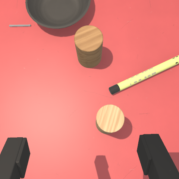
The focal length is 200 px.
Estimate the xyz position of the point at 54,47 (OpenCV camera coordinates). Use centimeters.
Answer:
(-5.5, -6.6, 31.4)

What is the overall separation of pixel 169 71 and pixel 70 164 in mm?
198

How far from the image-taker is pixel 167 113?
285mm

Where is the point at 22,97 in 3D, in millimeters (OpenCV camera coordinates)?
(-101, 13, 295)

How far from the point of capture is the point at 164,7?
32.7cm

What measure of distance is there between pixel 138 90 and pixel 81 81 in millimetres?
86

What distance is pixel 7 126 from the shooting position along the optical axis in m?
0.285

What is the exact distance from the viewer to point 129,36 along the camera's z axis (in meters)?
0.316

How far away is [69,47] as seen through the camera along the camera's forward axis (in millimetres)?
313

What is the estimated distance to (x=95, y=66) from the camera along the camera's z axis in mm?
305

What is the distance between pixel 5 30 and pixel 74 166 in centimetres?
24.3

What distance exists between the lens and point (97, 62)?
0.956 ft

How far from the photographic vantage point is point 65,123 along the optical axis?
0.934 feet

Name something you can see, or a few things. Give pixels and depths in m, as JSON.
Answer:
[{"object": "bowl", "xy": [57, 12], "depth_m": 0.325}, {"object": "cylinder", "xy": [88, 46], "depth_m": 0.248}, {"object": "marker", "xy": [148, 73], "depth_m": 0.289}]

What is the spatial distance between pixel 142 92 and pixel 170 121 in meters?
0.055
